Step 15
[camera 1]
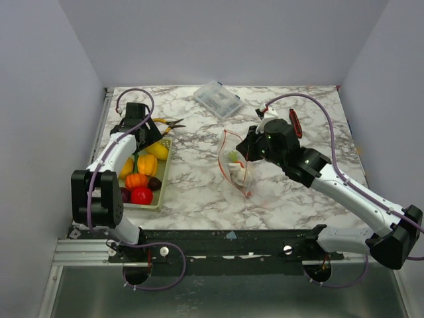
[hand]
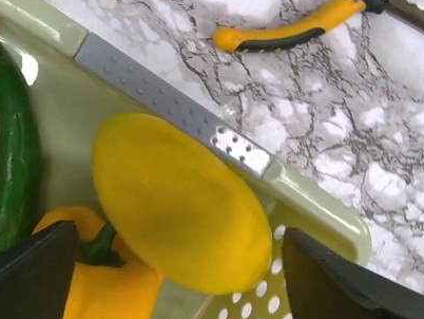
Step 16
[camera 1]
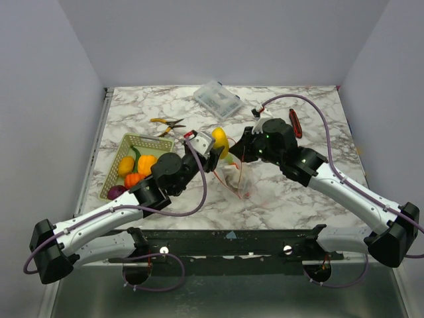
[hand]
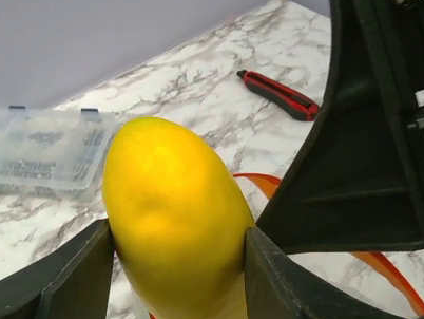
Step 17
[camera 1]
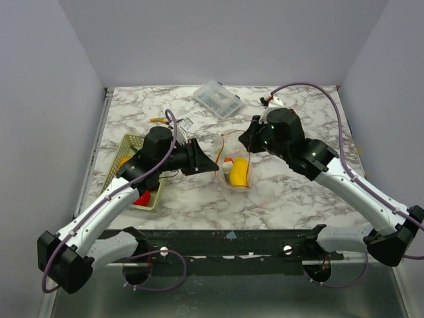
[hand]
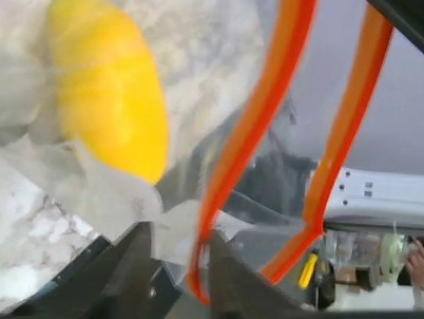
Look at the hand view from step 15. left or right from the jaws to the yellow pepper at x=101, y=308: Left
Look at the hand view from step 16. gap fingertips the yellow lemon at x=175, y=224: 20 mm
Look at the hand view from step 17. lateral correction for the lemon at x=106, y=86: Left
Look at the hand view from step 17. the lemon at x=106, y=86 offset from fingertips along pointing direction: 80 mm
